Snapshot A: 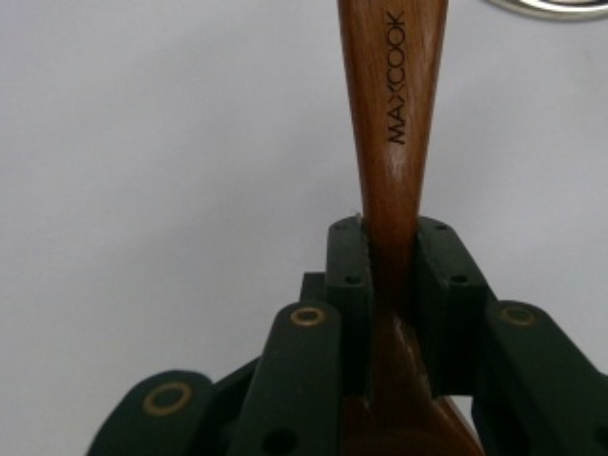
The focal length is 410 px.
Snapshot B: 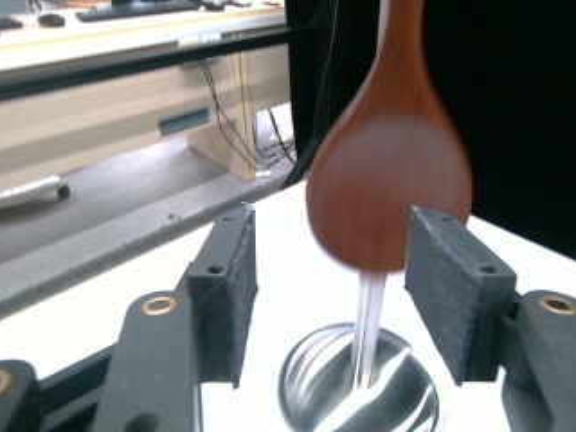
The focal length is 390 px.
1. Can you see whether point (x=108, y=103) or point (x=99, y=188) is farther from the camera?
point (x=99, y=188)
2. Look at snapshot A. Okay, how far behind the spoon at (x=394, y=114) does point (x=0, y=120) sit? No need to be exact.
105 millimetres
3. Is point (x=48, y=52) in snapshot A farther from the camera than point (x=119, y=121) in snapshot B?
no
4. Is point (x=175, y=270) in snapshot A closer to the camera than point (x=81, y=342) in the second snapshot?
yes
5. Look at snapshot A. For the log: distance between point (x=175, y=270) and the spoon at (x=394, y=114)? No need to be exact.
117 millimetres
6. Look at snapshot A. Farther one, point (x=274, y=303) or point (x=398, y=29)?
point (x=274, y=303)
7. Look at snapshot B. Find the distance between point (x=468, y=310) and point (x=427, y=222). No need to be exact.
27 millimetres
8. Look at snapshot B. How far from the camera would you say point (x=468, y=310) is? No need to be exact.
75 millimetres
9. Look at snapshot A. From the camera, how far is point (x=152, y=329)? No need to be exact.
164 millimetres
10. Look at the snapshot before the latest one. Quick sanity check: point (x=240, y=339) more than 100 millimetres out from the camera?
yes
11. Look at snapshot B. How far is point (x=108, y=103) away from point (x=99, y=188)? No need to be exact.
618 millimetres
